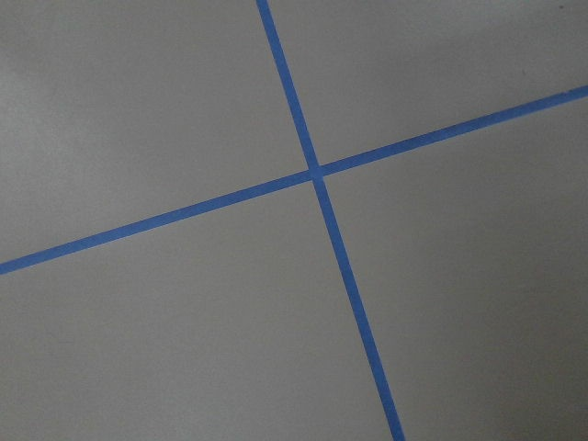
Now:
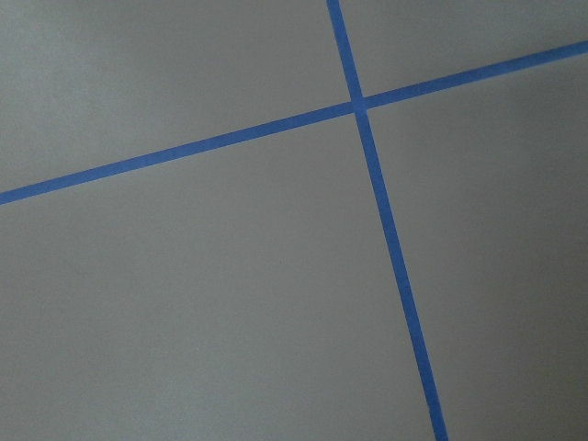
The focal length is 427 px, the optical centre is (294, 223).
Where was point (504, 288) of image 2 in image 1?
[459, 336]
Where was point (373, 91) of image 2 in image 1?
[328, 160]
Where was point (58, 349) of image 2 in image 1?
[42, 416]
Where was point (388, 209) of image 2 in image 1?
[347, 267]
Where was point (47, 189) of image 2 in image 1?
[28, 263]
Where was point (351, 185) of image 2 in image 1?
[313, 246]
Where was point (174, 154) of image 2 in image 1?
[147, 225]
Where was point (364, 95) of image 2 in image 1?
[320, 163]
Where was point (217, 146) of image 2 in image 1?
[187, 216]
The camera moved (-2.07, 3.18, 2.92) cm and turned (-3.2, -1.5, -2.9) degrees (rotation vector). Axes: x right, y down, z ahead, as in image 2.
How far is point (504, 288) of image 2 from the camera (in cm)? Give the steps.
In image 1: (459, 336)
Lens distortion: small
Without the rotation = (459, 336) rotated by (3.2, 1.5, 2.9) degrees = (464, 320)
Disparity in x = 464 - 504 = -40 px
Pixels from centre = 464 - 294 = 170 px
Depth = (focal length * move right - pixels from centre * move ahead) / disparity = (427 * (-2.07) - 170 * 2.92) / (-40) = (-883.89 - 496.4) / (-40) = -1380.29 / (-40) = 34.5 cm
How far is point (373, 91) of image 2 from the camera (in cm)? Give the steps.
In image 1: (328, 160)
Lens distortion: small
Without the rotation = (328, 160) rotated by (3.2, 1.5, 2.9) degrees = (343, 137)
Disparity in y = 137 - 91 = 46 px
Pixels from centre = 137 - 223 = -86 px
Depth = (focal length * move down - pixels from centre * move ahead) / disparity = (427 * 3.18 - (-86) * 2.92) / 46 = (1357.86 - (-251.12)) / 46 = 1608.98 / 46 = 35.0 cm
